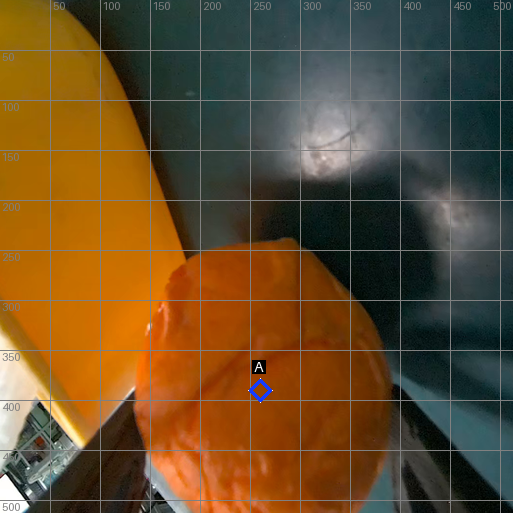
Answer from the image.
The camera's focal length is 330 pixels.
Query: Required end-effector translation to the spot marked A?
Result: right by 0 millimetres, up by 26 millimetres, back by 14 millimetres
